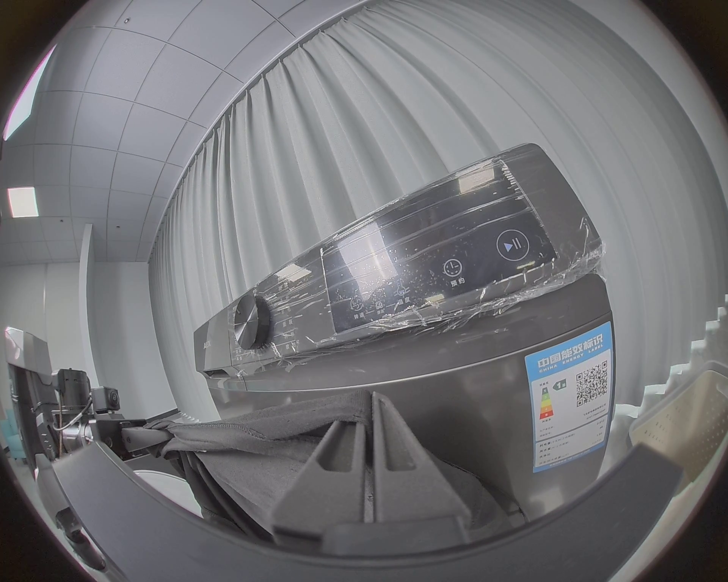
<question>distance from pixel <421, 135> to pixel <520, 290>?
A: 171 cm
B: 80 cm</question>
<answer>B</answer>
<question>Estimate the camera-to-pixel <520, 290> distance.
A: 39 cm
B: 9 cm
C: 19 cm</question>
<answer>B</answer>
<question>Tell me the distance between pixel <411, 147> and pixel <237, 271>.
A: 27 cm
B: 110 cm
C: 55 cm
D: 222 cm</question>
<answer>B</answer>
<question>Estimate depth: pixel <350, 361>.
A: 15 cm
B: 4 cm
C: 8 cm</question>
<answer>A</answer>
